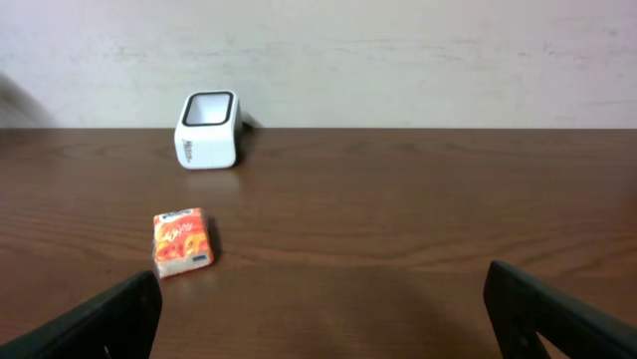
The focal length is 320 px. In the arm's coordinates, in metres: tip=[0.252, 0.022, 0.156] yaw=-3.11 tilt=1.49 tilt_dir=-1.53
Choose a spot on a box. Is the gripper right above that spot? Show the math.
Box: at (181, 239)
Spot straight below the gripper: below the picture
Error right in the picture ≈ -0.138 m
Error up in the picture ≈ 0.179 m
Picture right, in the arm's axes = (cos(yaw), sin(yaw)) = (cos(-3.11), sin(-3.11)) = (-1.000, -0.032)
Picture up, in the arm's axes = (-sin(yaw), cos(yaw)) = (0.032, -1.000)
Move = error right × picture right + error up × picture up = -0.138 × (-1.000, -0.032) + 0.179 × (0.032, -1.000) = (0.144, -0.175) m
New position = tip + move = (0.252, 0.022) + (0.144, -0.175) = (0.396, -0.153) m
Length of the move = √(0.144² + (-0.175)²) = 0.227 m
Lined up (within 0.02 m)? 0.227 ≥ 0.02, so no
